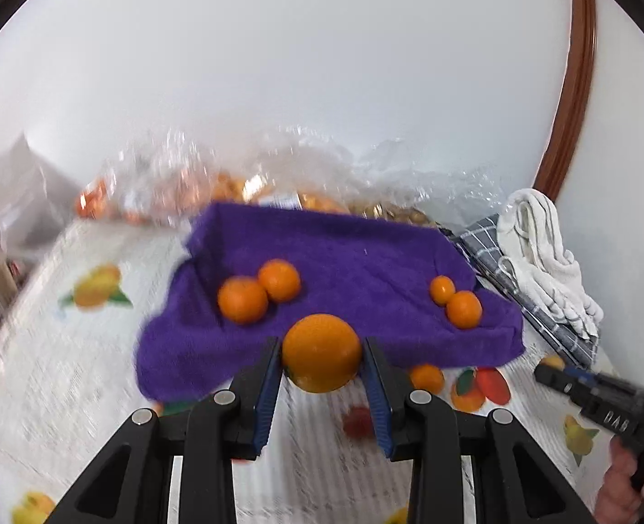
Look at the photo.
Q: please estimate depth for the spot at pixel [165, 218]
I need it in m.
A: About 0.304 m
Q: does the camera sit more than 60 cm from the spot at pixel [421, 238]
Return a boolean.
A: False
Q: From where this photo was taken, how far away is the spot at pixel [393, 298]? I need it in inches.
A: About 11.8 in
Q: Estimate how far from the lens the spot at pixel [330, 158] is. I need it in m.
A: About 0.402 m
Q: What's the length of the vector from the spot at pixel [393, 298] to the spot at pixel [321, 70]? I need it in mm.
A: About 358 mm
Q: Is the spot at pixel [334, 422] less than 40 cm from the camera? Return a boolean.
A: True
